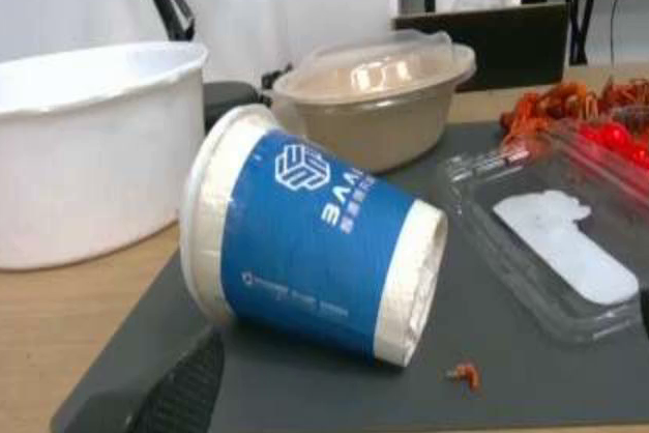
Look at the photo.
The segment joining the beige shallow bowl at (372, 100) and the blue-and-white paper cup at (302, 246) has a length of 187 millimeters.
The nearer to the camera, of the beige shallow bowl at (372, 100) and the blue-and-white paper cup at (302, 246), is the blue-and-white paper cup.
